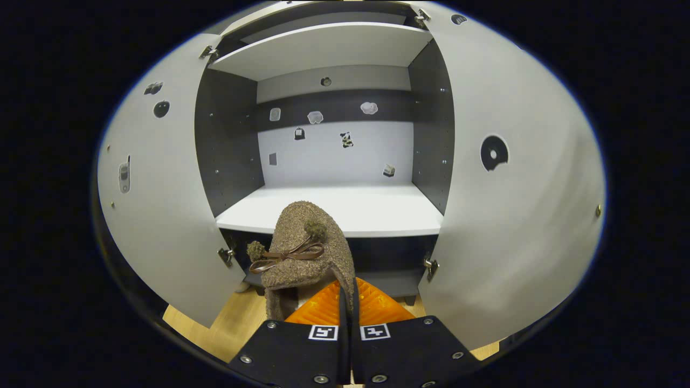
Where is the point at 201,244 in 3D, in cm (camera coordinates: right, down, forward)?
(-30.6, 11.2, 25.7)

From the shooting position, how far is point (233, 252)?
0.35 m

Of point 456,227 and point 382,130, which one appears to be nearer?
point 456,227

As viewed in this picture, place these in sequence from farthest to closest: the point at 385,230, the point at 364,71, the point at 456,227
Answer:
the point at 364,71 → the point at 385,230 → the point at 456,227

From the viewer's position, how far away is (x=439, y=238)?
0.898 feet

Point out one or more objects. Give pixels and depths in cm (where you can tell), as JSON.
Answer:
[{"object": "shoe cabinet", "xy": [334, 151], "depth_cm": 51.0}, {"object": "brown fuzzy slipper", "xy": [305, 245]}]

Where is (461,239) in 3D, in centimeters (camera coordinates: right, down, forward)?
(16.6, 6.7, 20.1)

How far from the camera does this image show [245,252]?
42.4 cm

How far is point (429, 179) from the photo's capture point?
0.38 metres

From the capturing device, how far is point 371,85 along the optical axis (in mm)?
411

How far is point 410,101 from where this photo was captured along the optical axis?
419 mm

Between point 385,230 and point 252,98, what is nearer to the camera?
point 385,230

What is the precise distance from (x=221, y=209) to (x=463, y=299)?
0.54 metres

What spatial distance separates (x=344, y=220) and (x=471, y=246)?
0.749ft

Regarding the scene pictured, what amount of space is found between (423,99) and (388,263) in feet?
1.66

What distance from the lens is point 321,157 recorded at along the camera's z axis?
1.711ft

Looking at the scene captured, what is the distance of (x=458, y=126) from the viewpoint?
0.623 feet

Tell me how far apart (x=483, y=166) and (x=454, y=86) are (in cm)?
14.6
